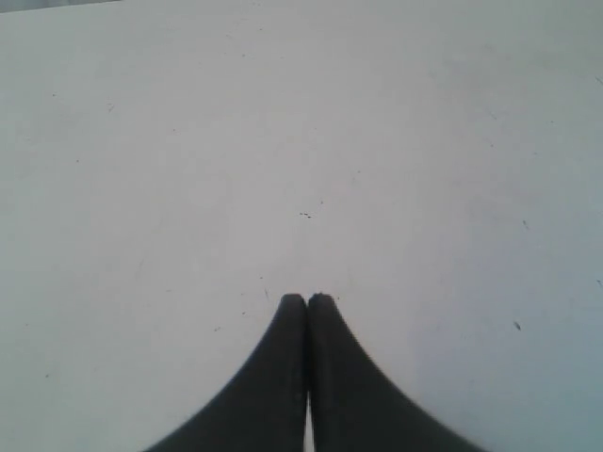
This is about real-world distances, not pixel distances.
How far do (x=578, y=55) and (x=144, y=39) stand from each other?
42.4 cm

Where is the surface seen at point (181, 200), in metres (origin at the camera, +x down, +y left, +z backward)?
(-0.004, 0.084, -0.329)

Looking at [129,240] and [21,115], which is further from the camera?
[21,115]

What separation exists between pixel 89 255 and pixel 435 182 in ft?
0.77

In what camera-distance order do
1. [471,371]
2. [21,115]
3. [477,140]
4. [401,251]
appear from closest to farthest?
[471,371], [401,251], [477,140], [21,115]

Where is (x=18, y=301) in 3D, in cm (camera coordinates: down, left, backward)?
(5.8, 16.8, -27.9)

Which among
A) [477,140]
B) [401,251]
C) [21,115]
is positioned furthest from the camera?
[21,115]

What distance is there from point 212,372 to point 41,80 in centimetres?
36.3

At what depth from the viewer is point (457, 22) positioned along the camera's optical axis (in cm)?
48.4

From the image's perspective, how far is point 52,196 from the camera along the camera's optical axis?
343 mm

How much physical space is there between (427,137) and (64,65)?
1.195 feet

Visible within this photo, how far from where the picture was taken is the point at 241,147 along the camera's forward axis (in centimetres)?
36.5

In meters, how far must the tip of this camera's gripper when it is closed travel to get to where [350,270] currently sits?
0.16

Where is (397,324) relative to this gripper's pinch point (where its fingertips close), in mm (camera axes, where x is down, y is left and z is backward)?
(31, -50, -127)

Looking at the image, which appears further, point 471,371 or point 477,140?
point 477,140

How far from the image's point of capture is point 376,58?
44.4 cm

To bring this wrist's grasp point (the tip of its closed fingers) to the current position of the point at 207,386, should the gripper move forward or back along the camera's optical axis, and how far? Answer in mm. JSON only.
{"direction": "forward", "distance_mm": 114}

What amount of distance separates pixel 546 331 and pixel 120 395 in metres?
0.22

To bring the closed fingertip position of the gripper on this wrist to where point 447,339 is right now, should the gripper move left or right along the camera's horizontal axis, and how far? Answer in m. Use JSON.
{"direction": "right", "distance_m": 0.073}

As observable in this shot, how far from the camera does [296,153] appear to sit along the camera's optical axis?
354 millimetres

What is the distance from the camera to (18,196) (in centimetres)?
34.6

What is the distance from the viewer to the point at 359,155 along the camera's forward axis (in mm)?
346

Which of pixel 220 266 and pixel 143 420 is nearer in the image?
pixel 143 420

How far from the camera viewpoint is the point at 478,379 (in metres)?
0.22

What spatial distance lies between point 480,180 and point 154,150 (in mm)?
246

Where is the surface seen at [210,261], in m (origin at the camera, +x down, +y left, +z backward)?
(0.035, 0.056, -0.288)

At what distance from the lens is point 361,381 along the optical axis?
0.254 ft
